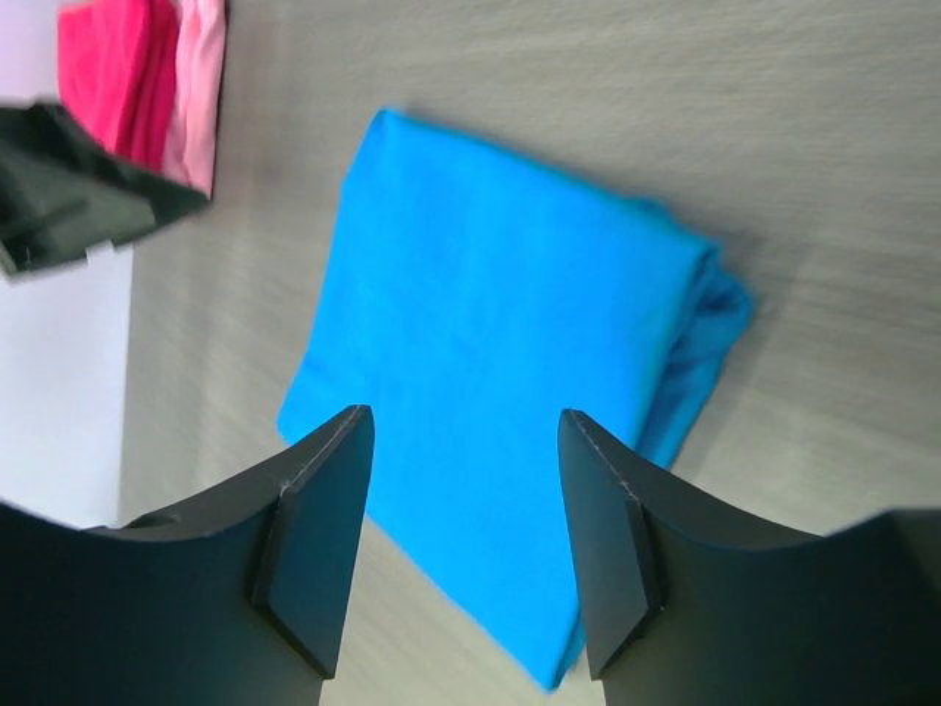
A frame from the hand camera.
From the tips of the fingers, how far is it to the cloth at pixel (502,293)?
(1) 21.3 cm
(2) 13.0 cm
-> (2)
